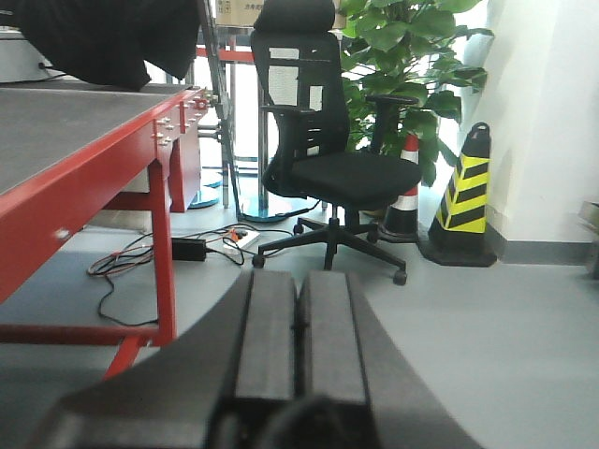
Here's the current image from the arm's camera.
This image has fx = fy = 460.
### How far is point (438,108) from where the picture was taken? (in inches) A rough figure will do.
83in

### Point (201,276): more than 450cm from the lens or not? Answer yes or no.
no

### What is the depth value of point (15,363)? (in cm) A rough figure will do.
138cm

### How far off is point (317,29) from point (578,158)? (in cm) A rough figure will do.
120cm

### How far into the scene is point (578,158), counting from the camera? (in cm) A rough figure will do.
189cm

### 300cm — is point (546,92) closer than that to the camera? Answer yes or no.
yes

